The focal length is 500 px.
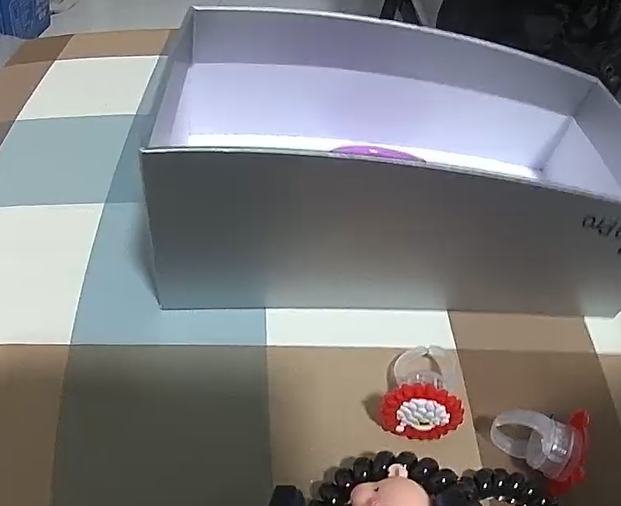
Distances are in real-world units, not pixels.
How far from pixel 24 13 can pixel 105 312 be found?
4.077ft

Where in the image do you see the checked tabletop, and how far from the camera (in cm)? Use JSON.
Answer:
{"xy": [42, 397], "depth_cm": 13.0}

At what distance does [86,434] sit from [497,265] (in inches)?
5.30

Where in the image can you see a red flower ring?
(421, 410)

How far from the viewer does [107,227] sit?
17.6 centimetres

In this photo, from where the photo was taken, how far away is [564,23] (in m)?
0.418

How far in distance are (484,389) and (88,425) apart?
124 millimetres

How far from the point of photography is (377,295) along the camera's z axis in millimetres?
162

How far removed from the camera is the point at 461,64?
19.9 centimetres

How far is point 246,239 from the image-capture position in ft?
0.450

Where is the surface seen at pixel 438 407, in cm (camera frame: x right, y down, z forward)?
(3.4, 4.1, 12.7)

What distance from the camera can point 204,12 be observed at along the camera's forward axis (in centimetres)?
17.4

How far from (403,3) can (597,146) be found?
4.341 ft

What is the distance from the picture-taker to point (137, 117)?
222mm

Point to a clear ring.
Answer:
(540,441)

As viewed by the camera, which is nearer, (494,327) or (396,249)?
(396,249)

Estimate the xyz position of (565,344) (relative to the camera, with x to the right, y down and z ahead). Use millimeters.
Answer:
(96, 31, 171)

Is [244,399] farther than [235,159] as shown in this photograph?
Yes

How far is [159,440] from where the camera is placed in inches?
5.02
